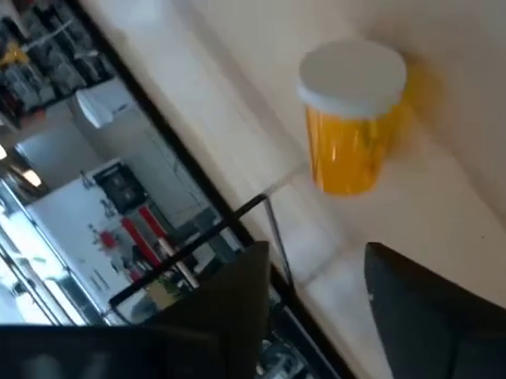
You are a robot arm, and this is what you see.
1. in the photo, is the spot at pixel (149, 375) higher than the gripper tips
No.
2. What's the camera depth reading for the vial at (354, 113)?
Roughly 141 mm from the viewpoint.
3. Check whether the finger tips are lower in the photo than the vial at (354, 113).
Yes.
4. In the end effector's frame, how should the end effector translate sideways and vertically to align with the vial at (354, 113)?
Shift 15 mm right and 39 mm up.
